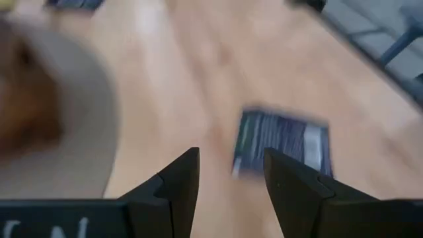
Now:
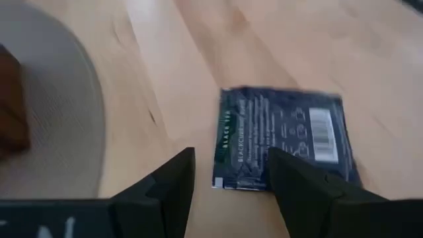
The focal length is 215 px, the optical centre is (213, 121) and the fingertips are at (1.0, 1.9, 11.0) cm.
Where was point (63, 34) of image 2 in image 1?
[86, 55]
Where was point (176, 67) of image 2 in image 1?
[175, 87]
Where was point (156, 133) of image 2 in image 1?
[162, 133]
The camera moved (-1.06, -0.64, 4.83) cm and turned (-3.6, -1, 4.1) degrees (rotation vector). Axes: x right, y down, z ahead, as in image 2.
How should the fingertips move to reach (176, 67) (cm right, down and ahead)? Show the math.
Same point in image 1: (175, 87)
Lens distortion: small
With the camera's turn undone = (175, 87) rotated by (3.6, 1, -4.1) degrees = (176, 76)
Disparity in y = 76 - 67 = 9 px, too small to triangulate
Depth by eye: about 15.0 cm
Right of the camera = (x - centre x) * depth / focal length = (176 - 213) * 15.0 / 215 = -2.6 cm
Down from the camera = (y - centre y) * depth / focal length = (67 - 121) * 15.0 / 215 = -3.8 cm
Offset = (right, down, depth) - fingertips = (-2.6, -3.8, 15.0) - (1.0, 1.9, 11.0) = (-3.6, -5.7, 4.0) cm
If I closed now, would that point be between the fingertips? no
